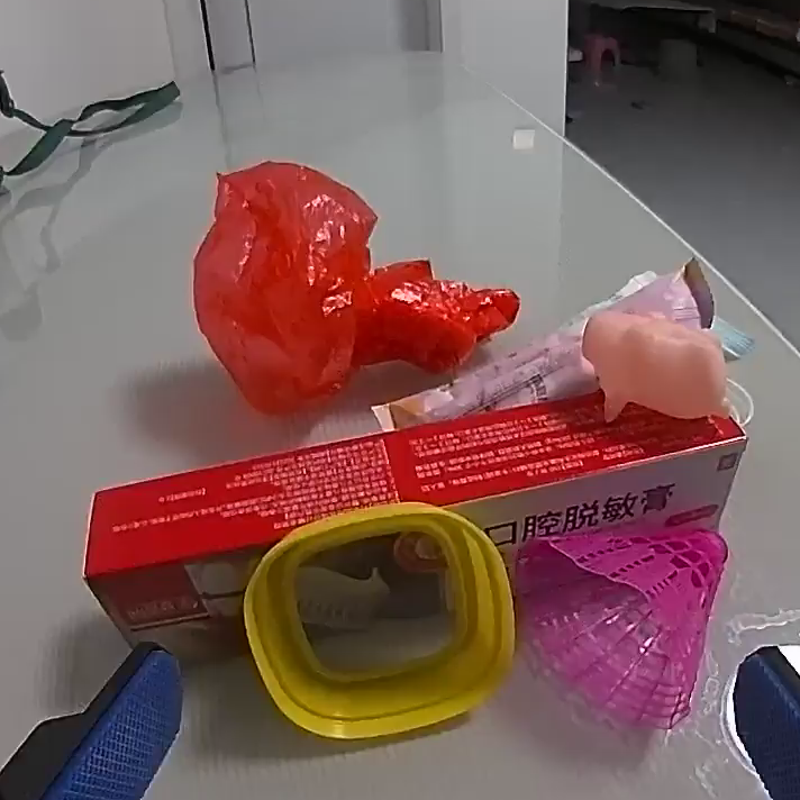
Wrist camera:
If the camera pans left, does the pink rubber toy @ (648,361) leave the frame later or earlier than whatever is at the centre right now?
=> earlier
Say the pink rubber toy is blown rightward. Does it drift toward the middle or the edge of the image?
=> the edge
